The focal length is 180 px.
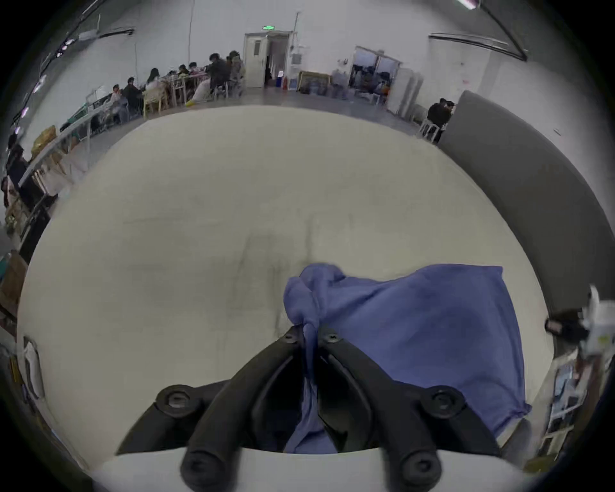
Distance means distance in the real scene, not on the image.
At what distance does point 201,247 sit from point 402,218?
0.38 meters

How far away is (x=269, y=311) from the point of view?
0.682 feet

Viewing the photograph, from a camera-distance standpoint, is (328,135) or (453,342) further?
(328,135)

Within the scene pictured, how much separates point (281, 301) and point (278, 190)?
218mm

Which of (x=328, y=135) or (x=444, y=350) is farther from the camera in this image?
(x=328, y=135)

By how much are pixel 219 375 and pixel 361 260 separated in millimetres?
246

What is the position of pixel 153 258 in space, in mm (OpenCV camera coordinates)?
(-239, 18, 217)

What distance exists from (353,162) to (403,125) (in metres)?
5.24

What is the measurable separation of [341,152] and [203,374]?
0.59m

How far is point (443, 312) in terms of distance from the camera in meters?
0.19

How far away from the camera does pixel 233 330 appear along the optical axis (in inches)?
7.34

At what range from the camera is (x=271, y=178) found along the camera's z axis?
14.24 inches

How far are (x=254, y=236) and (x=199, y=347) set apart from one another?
17.2 cm

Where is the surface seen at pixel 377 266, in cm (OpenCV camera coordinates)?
(10.8, 3.1, 26.9)

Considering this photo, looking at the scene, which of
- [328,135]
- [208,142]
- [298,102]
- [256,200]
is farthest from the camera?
[298,102]

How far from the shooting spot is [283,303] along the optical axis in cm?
21.7

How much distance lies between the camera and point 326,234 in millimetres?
292

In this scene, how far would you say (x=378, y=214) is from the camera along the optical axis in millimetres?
345

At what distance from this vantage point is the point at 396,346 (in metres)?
0.17

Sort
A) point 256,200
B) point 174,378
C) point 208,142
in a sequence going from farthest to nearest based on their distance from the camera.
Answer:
point 208,142 → point 256,200 → point 174,378

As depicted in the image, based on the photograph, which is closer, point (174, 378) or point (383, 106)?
point (174, 378)

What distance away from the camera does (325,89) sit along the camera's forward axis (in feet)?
13.58

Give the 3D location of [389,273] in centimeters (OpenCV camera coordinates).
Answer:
(12.8, 4.3, 26.5)
